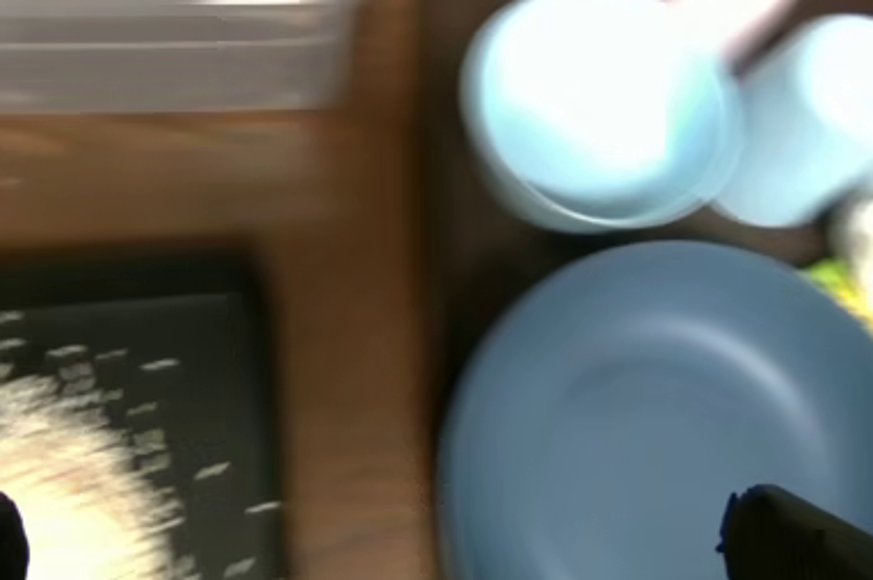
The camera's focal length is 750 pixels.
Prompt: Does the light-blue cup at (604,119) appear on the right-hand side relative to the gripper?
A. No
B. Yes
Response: B

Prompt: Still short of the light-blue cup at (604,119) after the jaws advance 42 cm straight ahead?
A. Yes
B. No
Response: B

